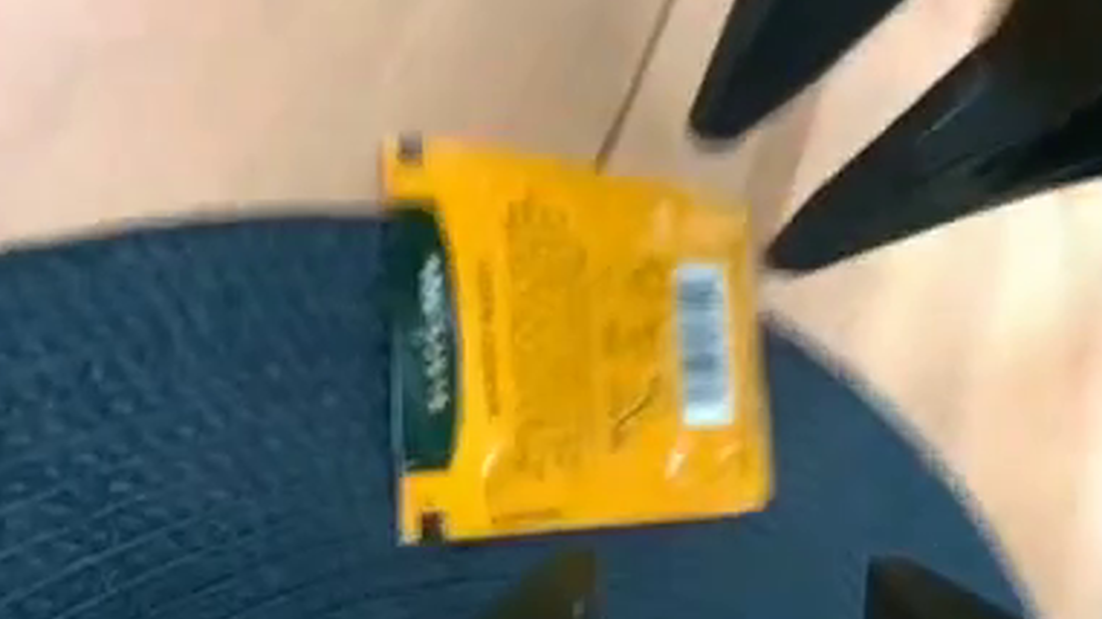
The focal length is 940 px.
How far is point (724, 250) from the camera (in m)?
0.185
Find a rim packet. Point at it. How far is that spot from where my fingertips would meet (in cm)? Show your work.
Where the fingertips would meet: at (748, 592), depth ≈ 11.0 cm
Rim packet: at (568, 360), depth ≈ 16.1 cm
Forward = object depth − fingertip depth = 16.1 − 11.0 = 5.1 cm
Right of the fingertips ≈ -2.6 cm
Down from the fingertips ≈ -3.1 cm
Distance = √(forward² + right² + down²) = √(5.1² + (-2.6)² + (-3.1)²) = 6.5 cm
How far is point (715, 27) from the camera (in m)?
0.201
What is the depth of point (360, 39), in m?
0.151
